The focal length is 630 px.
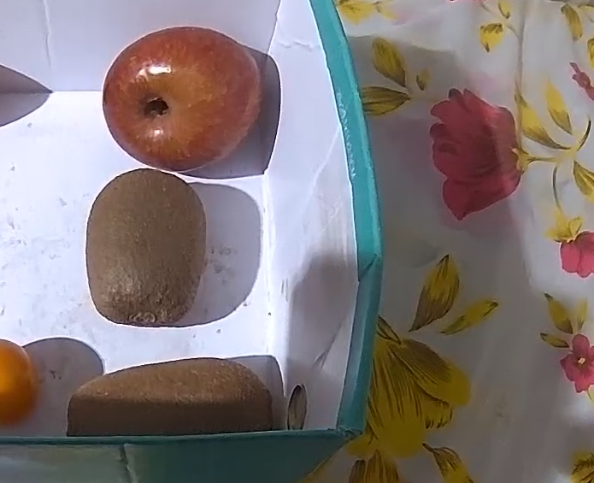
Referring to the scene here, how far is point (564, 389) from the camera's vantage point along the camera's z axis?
0.919 feet

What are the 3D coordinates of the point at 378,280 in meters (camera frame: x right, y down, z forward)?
(0.021, 0.010, 0.162)

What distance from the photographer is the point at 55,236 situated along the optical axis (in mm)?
264

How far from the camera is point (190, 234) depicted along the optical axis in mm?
246

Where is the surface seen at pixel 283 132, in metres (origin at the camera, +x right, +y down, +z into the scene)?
(-0.005, -0.047, 0.275)

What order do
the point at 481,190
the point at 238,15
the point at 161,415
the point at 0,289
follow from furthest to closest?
1. the point at 481,190
2. the point at 238,15
3. the point at 0,289
4. the point at 161,415

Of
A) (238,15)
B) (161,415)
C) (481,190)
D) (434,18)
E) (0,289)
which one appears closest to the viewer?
(161,415)

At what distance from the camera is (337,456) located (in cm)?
24.3

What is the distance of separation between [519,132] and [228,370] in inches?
9.22

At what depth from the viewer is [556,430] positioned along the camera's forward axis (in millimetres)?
269

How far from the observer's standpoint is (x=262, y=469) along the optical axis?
0.547ft

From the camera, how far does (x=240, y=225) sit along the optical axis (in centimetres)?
28.5

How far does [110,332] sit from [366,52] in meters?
0.22

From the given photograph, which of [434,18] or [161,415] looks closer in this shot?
[161,415]

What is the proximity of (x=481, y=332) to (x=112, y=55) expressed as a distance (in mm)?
214

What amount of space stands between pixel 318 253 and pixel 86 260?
0.309 feet

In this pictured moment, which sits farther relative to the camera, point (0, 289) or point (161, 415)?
point (0, 289)

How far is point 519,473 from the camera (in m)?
0.26

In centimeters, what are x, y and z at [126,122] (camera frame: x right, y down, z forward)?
(-7.0, -5.2, 26.2)

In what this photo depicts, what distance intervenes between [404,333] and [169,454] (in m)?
0.15

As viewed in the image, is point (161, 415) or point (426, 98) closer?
point (161, 415)

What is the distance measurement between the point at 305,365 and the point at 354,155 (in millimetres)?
74

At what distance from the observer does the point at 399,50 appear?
14.43 inches
